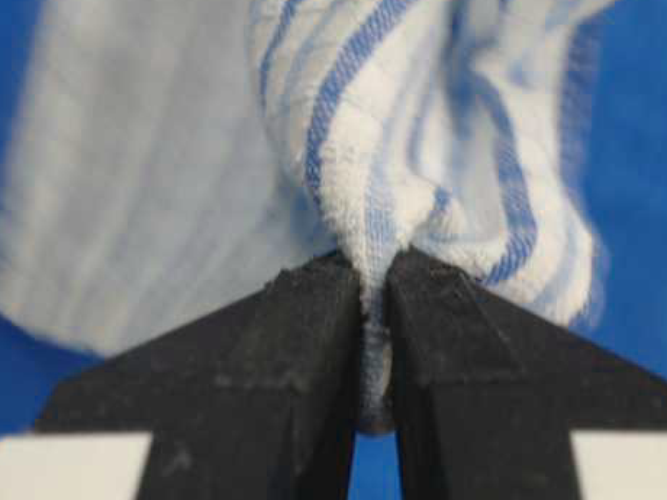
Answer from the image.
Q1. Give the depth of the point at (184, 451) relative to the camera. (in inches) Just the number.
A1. 3.3

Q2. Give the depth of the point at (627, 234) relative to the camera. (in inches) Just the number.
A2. 11.1

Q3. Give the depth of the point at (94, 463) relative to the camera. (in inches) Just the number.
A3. 3.1

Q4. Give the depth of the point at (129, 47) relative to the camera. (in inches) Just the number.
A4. 11.4

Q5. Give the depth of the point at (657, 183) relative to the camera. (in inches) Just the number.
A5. 11.2

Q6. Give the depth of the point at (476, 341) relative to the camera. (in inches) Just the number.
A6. 4.1

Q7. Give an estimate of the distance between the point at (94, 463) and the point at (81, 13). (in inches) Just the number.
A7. 9.4

